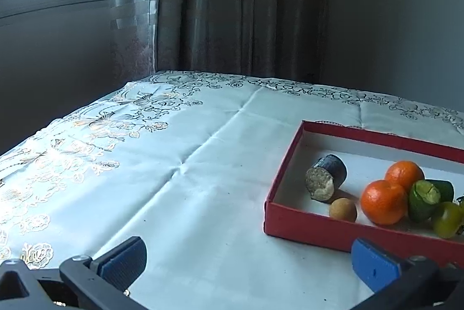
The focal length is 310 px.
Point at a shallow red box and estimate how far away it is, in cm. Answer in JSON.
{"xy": [294, 216], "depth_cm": 23.8}
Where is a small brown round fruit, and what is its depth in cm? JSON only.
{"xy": [342, 208], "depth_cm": 25.5}
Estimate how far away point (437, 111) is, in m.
0.59
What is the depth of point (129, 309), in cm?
6.9
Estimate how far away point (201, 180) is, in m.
0.33
